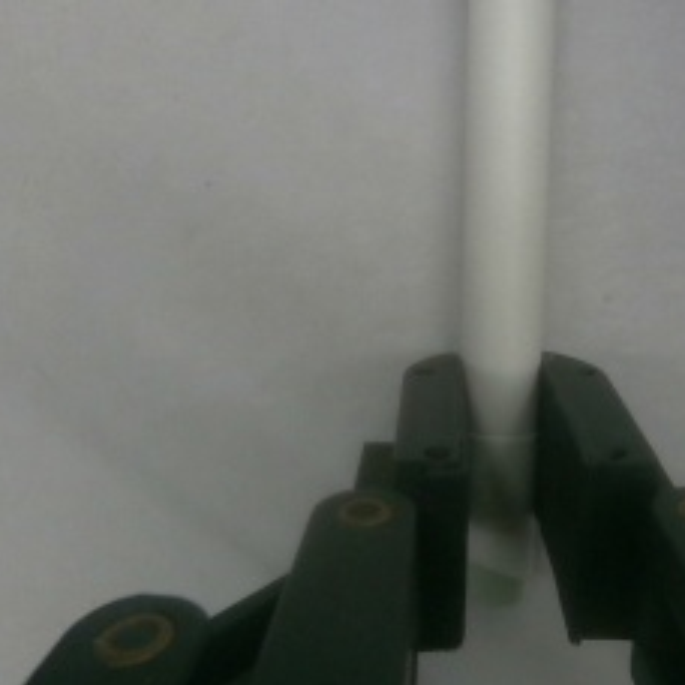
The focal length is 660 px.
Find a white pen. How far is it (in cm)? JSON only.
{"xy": [506, 196], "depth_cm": 8.3}
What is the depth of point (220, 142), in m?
0.107
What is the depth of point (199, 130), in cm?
10.7
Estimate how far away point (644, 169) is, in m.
0.105
